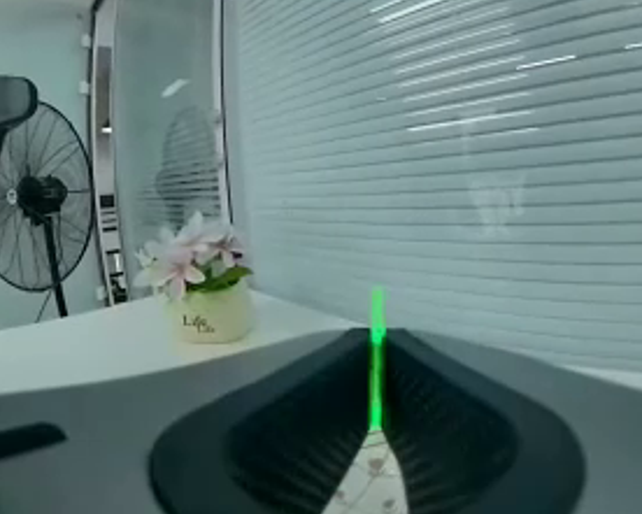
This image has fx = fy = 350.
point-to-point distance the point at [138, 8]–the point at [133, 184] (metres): 0.674
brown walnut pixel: no brown walnut in view
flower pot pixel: [205, 287]
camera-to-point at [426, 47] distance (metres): 0.378
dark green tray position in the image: not visible
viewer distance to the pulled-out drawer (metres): no pulled-out drawer in view
